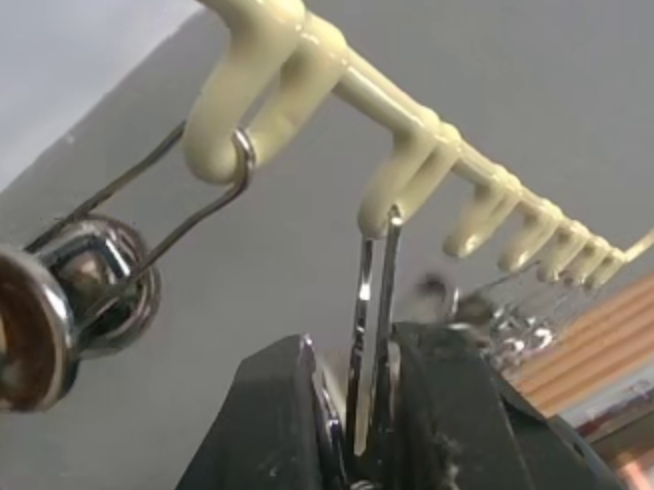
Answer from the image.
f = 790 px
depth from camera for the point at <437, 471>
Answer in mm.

68 mm

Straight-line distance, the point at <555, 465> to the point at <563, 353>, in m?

0.413 m

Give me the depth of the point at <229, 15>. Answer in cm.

9.2 cm

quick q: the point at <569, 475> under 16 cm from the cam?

yes

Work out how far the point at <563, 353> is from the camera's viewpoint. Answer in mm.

465 mm

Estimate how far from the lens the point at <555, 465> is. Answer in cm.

7.2 cm

